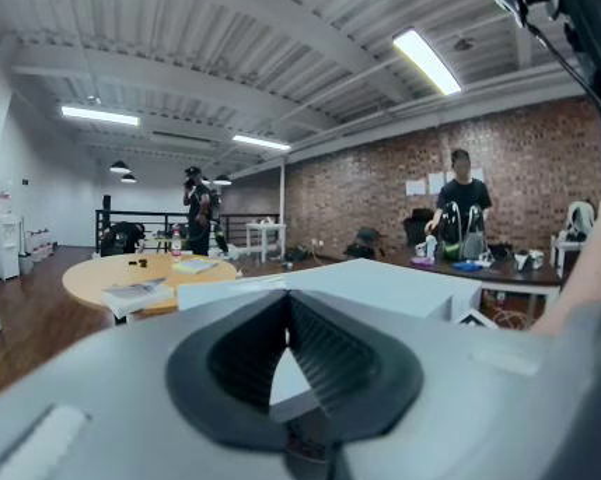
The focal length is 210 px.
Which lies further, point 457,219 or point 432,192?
point 432,192

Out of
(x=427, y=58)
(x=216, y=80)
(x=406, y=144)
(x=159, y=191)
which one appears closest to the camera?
(x=427, y=58)

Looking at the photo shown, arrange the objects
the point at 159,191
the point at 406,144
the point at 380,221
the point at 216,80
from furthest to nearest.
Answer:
the point at 159,191 → the point at 380,221 → the point at 406,144 → the point at 216,80

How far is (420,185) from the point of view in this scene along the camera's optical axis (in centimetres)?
287.7

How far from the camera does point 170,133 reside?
11.617ft

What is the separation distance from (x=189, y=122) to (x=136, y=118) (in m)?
1.539

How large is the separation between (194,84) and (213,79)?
29.2 centimetres

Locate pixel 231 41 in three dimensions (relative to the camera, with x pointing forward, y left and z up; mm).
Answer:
(1521, 706, 2057)

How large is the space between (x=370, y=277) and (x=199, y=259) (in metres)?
1.295

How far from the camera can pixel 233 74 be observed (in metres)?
2.133

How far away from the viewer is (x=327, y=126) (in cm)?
351.1

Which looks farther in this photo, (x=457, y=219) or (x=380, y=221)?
(x=380, y=221)

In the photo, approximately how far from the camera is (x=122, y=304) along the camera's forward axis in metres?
0.619

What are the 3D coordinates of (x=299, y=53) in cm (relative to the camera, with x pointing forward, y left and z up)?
(180.9, -2.4, 208.6)

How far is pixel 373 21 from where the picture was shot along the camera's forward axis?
128.8cm

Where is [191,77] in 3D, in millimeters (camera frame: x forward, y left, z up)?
(1938, 1383, 1996)

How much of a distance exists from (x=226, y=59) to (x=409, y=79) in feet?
8.145

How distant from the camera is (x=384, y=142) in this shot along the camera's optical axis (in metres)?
3.186

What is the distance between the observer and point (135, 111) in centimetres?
276.2

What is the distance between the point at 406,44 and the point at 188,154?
489.6 centimetres

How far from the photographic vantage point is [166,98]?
8.273 feet

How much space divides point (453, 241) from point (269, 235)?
418.4 centimetres

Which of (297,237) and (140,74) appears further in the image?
(297,237)
